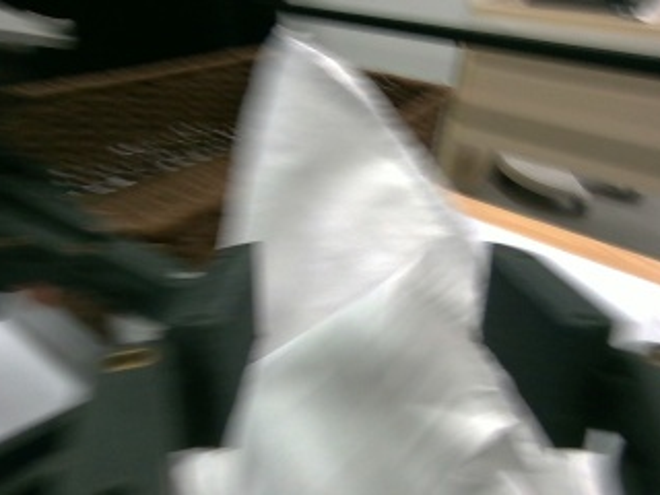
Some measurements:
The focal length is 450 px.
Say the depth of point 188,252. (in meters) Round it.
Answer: 0.25m
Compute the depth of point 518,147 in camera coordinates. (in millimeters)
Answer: 1442mm
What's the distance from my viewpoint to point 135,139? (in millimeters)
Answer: 468mm
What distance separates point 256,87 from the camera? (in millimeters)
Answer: 577mm
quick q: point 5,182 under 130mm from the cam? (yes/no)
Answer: No
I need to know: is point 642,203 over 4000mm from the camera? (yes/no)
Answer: No
